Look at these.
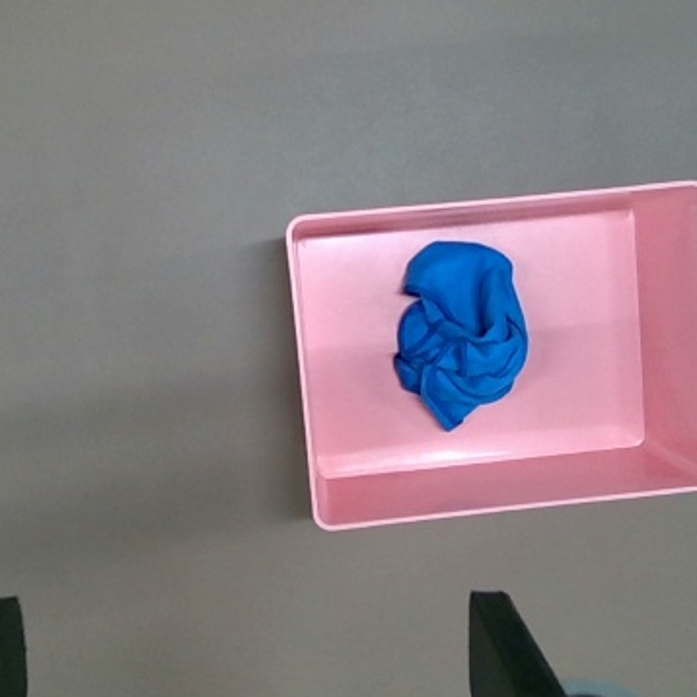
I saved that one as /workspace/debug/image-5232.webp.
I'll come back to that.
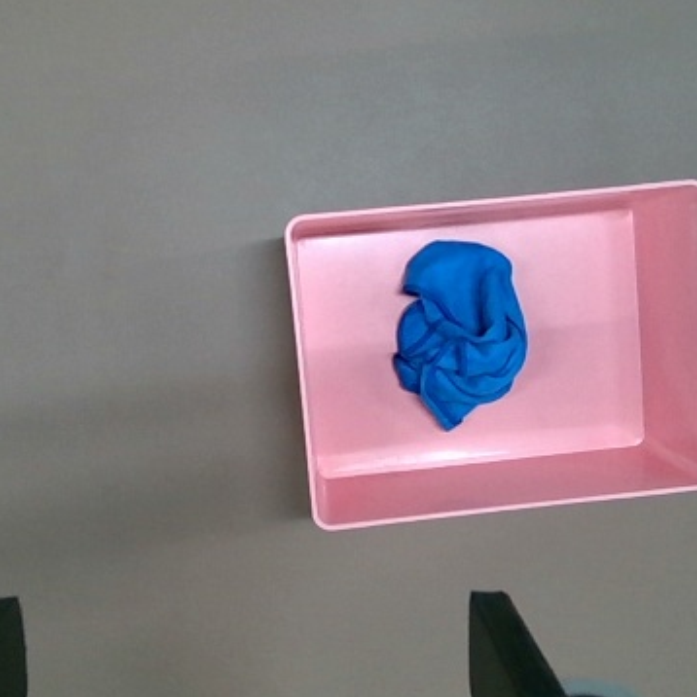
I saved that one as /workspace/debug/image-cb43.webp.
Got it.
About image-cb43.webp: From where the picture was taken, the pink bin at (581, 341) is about 0.665 meters away.
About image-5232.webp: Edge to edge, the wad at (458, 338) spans 0.108 meters.
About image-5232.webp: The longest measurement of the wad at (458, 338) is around 0.158 meters.
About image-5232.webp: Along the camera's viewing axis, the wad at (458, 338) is 0.626 meters out.
